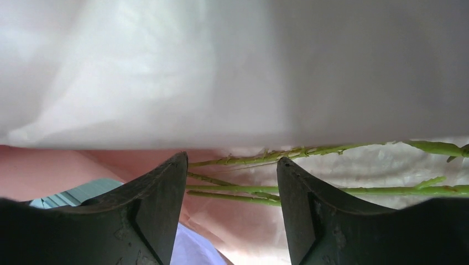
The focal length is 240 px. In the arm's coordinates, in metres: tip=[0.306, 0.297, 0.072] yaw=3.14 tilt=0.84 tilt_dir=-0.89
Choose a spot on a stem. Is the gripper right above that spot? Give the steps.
Stem: pixel (245, 199)
Where the gripper would land: (271, 139)
Offset right in the image: about -0.026 m
Offset up in the image: about -0.064 m
Image right, in the arm's axes = (cos(yaw), sin(yaw)) = (cos(3.14), sin(3.14)) = (-1.000, 0.002)
Image up, in the arm's axes = (-sin(yaw), cos(yaw)) = (-0.002, -1.000)
Move = offset right * image right + offset up * image up = -0.026 * (-1.000, 0.002) + (-0.064) * (-0.002, -1.000) = (0.026, 0.064) m
New position = tip + move = (0.306, 0.297) + (0.026, 0.064) = (0.332, 0.361) m
Distance to move = sqrt(0.026^2 + 0.064^2) = 0.069 m
Lined up (within 0.02 m)? 0.069 >= 0.02, so no
